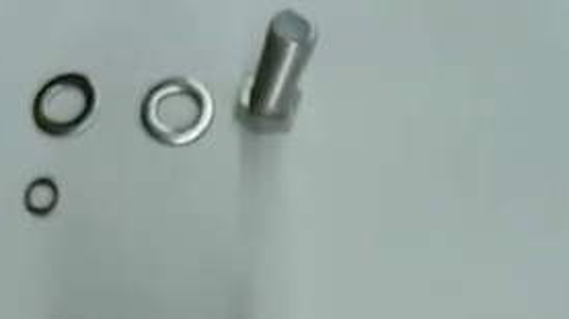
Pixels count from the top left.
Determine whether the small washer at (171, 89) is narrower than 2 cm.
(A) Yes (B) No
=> B
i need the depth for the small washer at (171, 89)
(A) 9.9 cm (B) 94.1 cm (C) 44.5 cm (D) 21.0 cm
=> D
